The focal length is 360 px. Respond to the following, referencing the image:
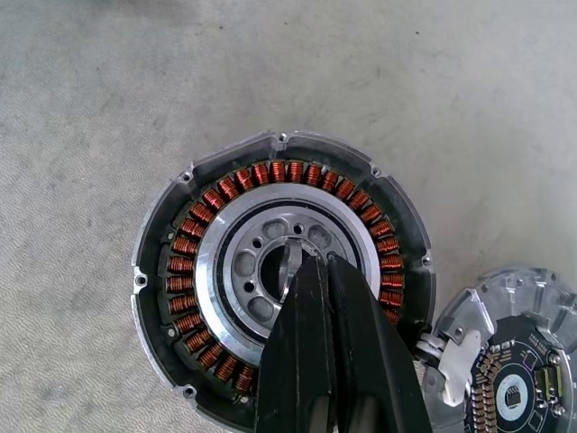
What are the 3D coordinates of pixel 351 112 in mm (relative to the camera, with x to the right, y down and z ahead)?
(30, -45, 159)

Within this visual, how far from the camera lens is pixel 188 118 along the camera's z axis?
148 millimetres

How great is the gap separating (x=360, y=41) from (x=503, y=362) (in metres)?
0.148

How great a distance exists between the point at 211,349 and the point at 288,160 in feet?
0.217

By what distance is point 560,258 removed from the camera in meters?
0.156

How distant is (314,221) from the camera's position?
0.118 m

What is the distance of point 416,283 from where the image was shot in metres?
0.118

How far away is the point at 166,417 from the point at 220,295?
0.166 feet

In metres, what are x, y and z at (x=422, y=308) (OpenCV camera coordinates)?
(0.044, 0.030, 0.114)

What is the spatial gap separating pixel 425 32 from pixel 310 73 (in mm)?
65

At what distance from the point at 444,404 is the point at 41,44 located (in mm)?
202

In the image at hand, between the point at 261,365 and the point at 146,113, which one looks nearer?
the point at 261,365

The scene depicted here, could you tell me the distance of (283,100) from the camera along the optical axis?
15.6 cm

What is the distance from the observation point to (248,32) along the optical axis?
162 mm

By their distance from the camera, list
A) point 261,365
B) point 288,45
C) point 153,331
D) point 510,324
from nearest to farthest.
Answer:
1. point 261,365
2. point 153,331
3. point 510,324
4. point 288,45

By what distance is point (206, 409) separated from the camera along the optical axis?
96mm

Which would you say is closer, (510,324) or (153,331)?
(153,331)

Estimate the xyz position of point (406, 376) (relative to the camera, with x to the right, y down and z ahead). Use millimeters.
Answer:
(22, 29, 63)

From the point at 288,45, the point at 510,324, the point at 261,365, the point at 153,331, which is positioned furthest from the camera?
the point at 288,45

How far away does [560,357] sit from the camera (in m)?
0.136

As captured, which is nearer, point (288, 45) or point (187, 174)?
point (187, 174)

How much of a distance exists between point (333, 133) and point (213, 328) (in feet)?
0.310

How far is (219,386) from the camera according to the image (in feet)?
0.346
